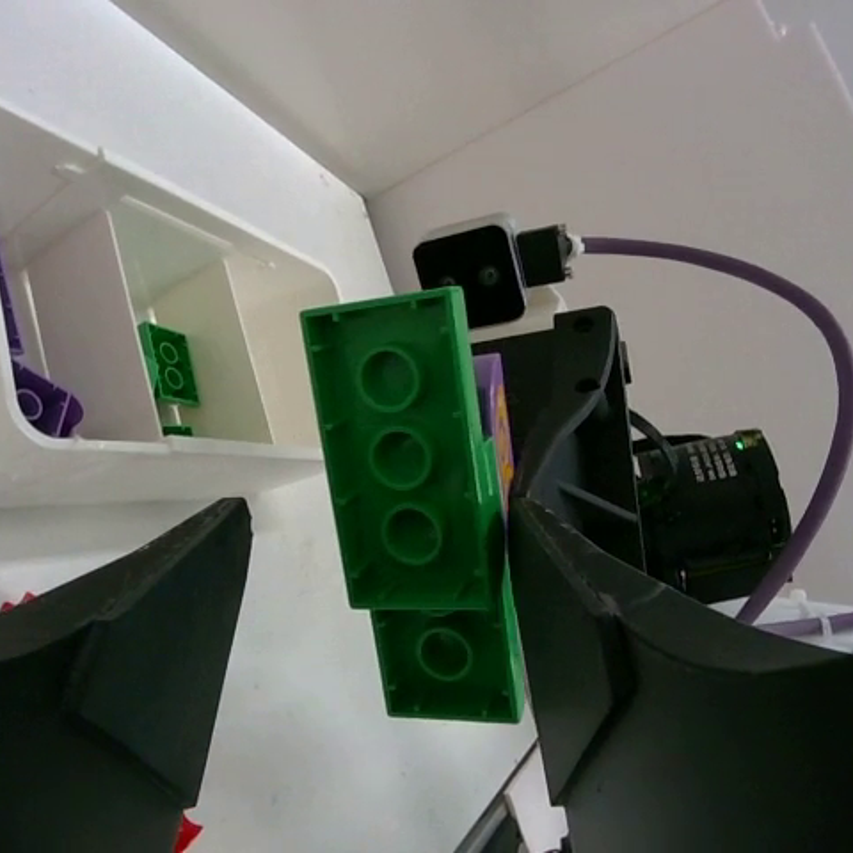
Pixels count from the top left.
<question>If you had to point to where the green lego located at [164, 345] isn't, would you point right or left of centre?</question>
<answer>right</answer>
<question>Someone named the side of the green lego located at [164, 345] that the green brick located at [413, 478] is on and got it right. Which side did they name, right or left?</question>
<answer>right</answer>
